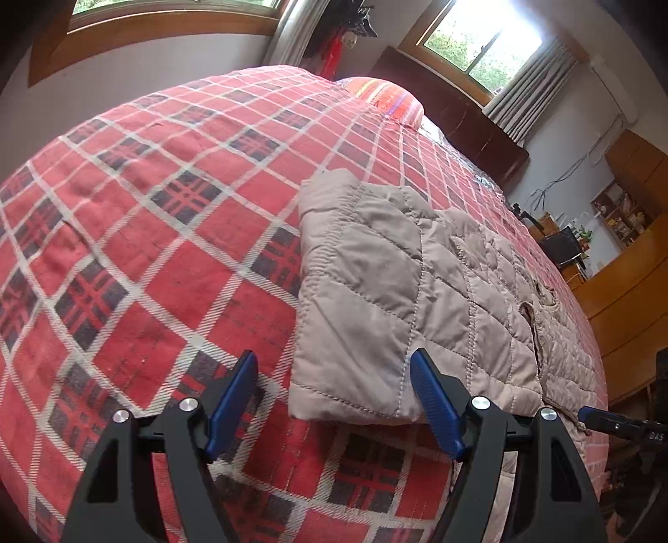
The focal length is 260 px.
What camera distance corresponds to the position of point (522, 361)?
15.8cm

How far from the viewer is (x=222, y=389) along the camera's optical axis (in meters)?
0.083

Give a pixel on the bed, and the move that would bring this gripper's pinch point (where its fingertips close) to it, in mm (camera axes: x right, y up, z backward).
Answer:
[158, 217], offset (-116, 79, -8)

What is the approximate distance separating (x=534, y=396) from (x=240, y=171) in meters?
0.306

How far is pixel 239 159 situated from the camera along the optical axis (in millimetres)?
198

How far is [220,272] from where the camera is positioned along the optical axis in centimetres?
14.2

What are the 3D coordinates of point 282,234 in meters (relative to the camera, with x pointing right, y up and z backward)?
(-0.035, 0.035, -0.177)

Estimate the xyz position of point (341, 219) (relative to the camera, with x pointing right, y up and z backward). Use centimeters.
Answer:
(0.5, 3.7, -14.4)

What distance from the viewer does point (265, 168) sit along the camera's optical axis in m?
0.206

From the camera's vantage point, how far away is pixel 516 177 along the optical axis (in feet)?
6.947

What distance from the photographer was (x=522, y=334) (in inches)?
6.94

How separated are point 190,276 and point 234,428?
9.1 centimetres

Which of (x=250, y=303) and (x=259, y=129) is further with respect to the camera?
(x=259, y=129)

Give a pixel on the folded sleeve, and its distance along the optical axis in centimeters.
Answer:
(363, 301), 12.2 centimeters

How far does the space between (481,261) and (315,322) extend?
9.61 inches

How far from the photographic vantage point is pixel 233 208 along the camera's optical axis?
0.555 ft

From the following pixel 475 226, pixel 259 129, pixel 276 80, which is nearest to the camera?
pixel 259 129

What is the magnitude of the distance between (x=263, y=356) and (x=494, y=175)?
2906 mm

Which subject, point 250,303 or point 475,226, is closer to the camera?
point 250,303
